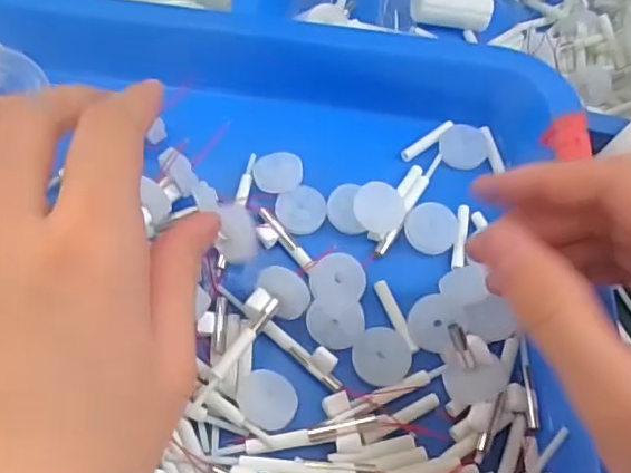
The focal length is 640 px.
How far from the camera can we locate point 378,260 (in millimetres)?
263

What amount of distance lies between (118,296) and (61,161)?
0.129 ft

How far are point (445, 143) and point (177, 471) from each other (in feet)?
0.588

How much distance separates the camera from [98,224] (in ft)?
0.455

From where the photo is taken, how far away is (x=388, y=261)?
0.263 m

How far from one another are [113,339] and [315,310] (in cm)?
10.8

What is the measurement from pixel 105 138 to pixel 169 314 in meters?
0.048

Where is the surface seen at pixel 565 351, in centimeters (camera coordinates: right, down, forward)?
(6.4, 3.0, 17.0)

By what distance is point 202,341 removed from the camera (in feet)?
0.774

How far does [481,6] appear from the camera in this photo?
0.355 m

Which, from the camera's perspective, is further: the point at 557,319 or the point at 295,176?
the point at 295,176

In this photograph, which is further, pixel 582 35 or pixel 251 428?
pixel 582 35

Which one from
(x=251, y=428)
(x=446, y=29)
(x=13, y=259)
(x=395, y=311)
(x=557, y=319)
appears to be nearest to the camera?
(x=13, y=259)

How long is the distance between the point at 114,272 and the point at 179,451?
100 millimetres

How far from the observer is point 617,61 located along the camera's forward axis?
1.175ft

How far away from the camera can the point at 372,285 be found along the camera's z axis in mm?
257

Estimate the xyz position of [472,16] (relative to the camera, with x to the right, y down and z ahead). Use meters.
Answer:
(0.085, -0.120, 0.356)

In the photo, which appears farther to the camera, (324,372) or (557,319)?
(324,372)

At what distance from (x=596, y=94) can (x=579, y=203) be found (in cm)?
17.6

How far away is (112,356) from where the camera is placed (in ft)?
0.450

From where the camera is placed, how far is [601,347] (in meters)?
0.165

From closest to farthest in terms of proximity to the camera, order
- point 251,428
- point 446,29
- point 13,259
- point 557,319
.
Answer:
point 13,259
point 557,319
point 251,428
point 446,29

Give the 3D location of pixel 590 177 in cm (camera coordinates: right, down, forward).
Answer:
(7.6, -1.6, 18.4)
